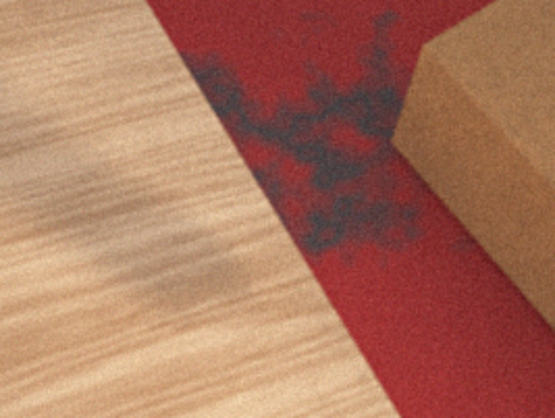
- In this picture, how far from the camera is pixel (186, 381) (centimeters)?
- 15.8 cm.
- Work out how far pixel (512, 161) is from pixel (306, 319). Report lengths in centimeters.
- 5.8 cm.
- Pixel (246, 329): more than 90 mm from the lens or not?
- Yes.
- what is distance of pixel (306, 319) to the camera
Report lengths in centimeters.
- 16.4 cm.
